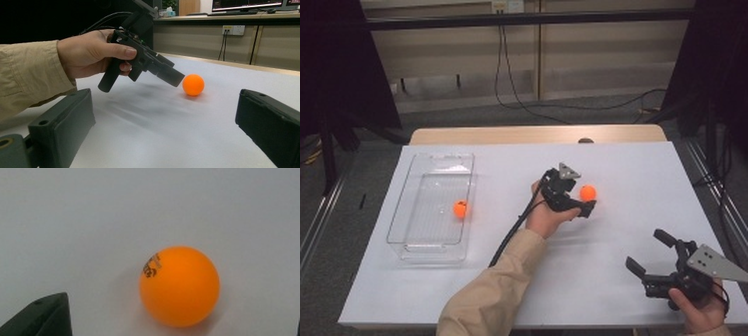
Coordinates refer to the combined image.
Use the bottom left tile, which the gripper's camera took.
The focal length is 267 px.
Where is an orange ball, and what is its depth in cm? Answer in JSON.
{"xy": [179, 286], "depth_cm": 11.8}
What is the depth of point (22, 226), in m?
0.177
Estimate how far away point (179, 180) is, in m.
0.226
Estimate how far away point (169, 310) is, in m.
0.123
